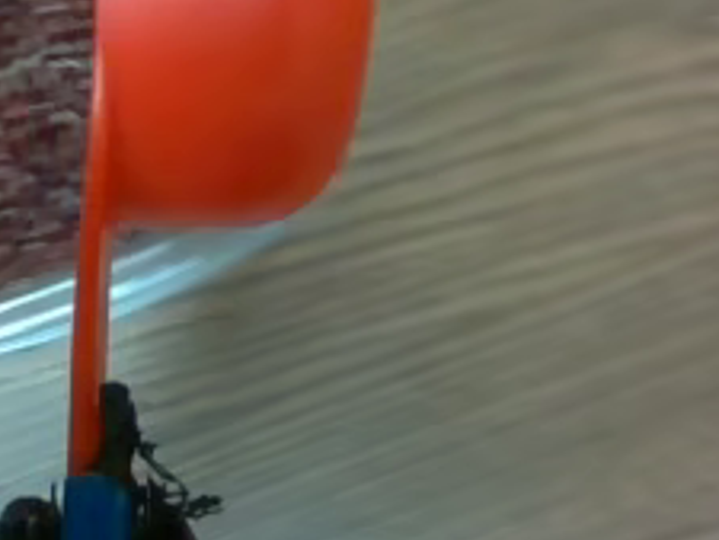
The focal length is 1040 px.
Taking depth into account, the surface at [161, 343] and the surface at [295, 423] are five centimetres apart.
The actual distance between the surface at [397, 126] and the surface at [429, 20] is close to four centimetres.
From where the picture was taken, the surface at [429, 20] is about thirty-five centimetres away.
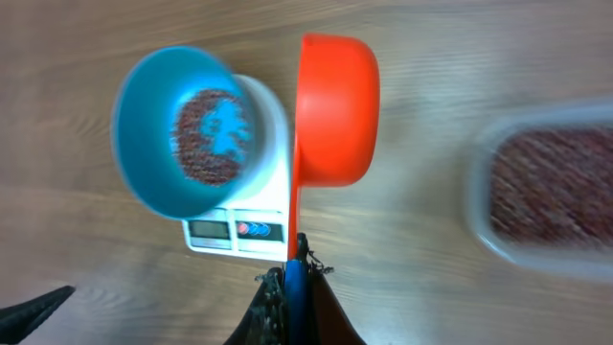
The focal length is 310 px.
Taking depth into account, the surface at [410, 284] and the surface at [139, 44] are forty-seven centimetres apart.
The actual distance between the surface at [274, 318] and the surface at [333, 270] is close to thirty-one centimetres.
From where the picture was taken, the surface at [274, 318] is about six centimetres away.
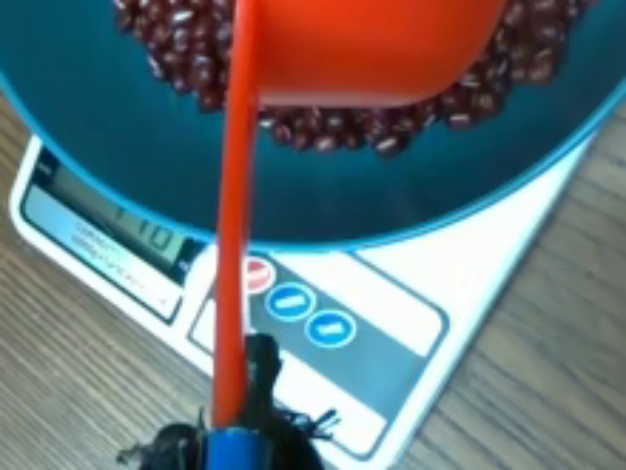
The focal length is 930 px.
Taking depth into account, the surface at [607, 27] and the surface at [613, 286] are nine centimetres apart.
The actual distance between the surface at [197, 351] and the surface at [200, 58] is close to ten centimetres.
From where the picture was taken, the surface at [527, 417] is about twenty-eight centimetres away.
